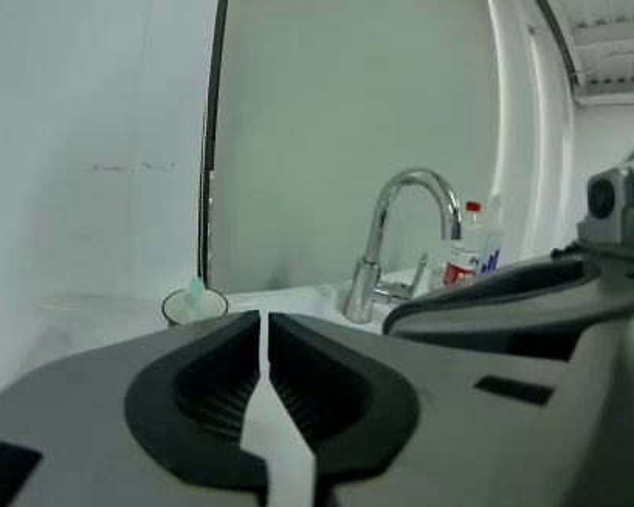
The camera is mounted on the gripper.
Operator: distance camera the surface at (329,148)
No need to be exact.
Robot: approximately 21 inches
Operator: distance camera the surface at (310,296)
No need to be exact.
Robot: approximately 16 inches
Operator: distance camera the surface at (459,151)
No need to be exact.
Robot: approximately 34 inches
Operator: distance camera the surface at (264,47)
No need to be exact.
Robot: approximately 15 inches
